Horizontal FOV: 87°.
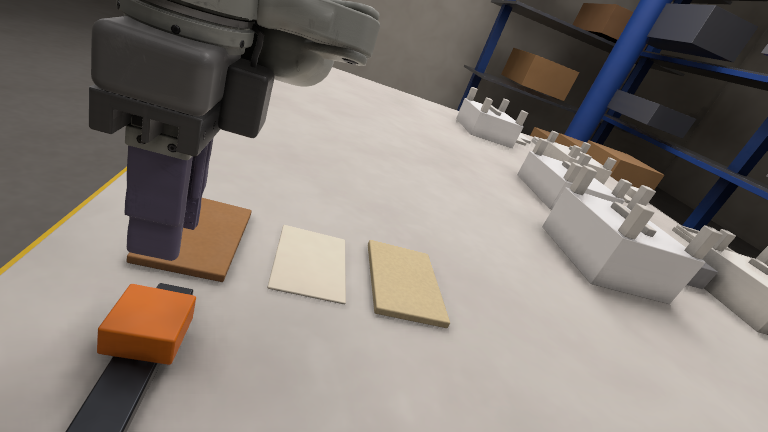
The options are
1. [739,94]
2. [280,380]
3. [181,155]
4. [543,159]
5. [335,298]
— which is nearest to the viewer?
[181,155]

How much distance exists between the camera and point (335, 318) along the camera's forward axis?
0.416 m

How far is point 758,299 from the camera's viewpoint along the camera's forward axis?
2.590 feet

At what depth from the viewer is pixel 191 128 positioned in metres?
0.191

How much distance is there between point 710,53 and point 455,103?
3430 millimetres

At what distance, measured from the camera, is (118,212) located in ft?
1.454

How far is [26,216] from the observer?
4.806ft

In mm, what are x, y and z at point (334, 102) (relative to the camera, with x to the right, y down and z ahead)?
(-148, -340, 1207)

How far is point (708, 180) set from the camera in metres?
6.442

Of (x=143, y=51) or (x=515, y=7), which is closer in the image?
(x=143, y=51)

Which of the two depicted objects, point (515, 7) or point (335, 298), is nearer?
point (335, 298)

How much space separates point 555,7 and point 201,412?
6.816 metres

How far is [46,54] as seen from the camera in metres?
2.853

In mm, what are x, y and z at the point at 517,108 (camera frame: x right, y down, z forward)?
(2132, -1717, 6436)

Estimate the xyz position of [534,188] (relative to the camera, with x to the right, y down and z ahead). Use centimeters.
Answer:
(41.1, -7.5, 109.9)

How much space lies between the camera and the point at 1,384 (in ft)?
0.852

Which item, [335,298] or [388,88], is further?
[388,88]

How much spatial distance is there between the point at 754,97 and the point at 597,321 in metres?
7.867

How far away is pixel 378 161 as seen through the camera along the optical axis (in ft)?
2.898

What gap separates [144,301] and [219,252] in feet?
0.412

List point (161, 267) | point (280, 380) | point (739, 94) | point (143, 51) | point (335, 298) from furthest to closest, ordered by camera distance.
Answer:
point (739, 94) → point (335, 298) → point (161, 267) → point (280, 380) → point (143, 51)

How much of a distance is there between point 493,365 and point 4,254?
5.204 ft

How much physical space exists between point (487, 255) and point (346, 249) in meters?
0.257
